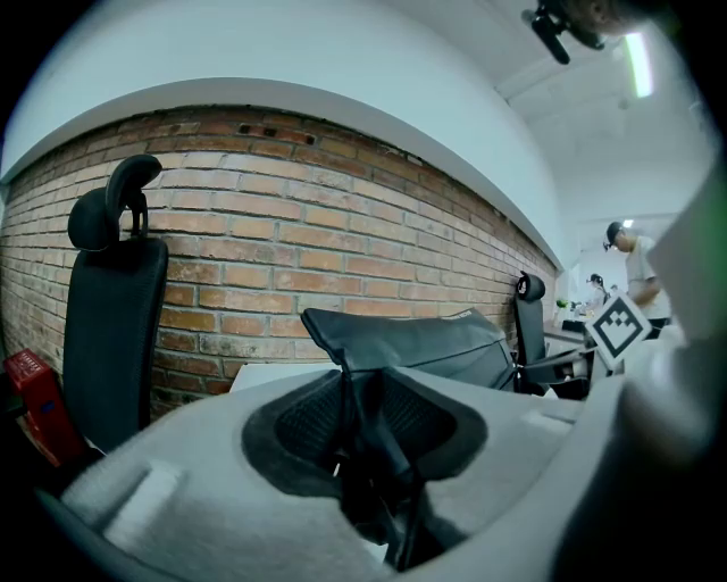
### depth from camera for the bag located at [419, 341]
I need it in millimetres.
Approx. 132 millimetres.

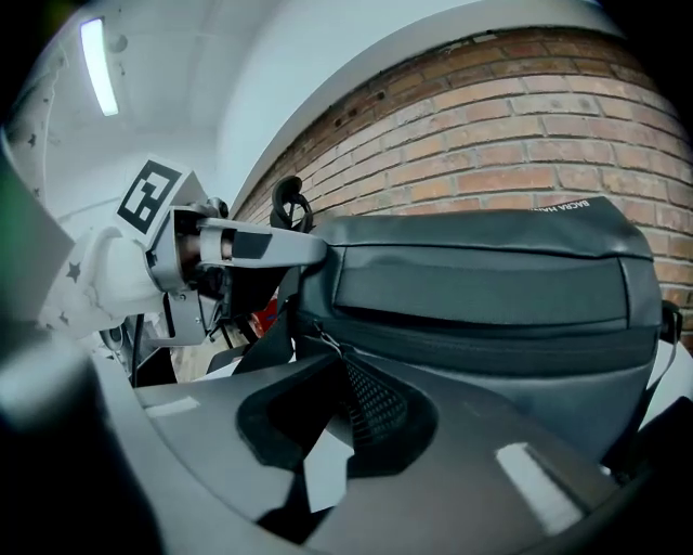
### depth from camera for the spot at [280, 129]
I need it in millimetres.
Approx. 510 millimetres.

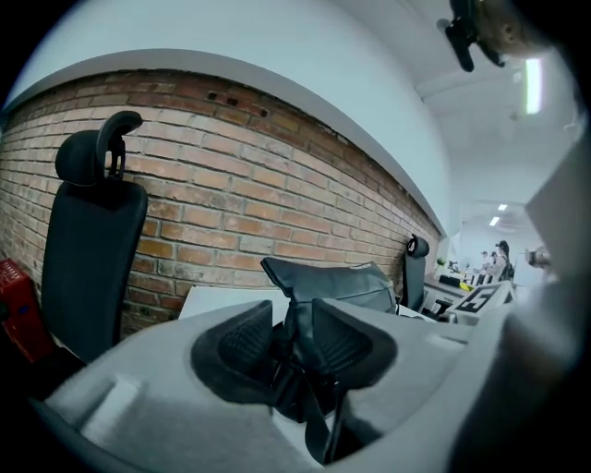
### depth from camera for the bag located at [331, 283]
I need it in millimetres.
Approx. 170 millimetres.

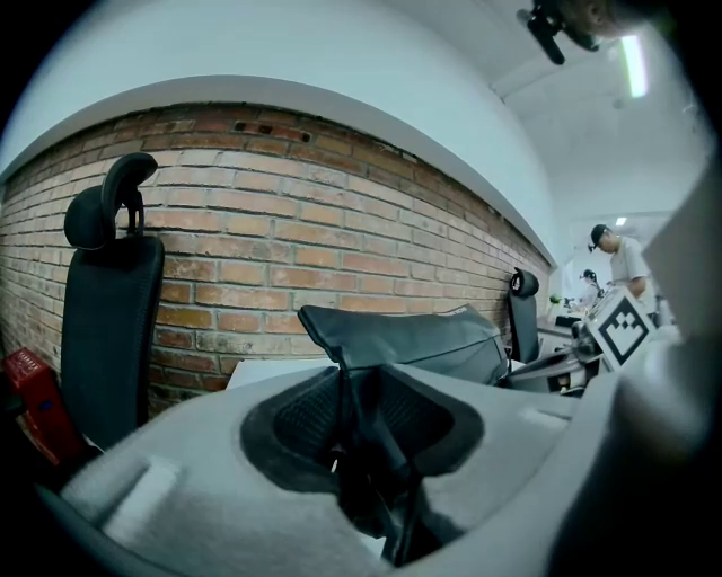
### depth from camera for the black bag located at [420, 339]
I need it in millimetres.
Approx. 134 millimetres.

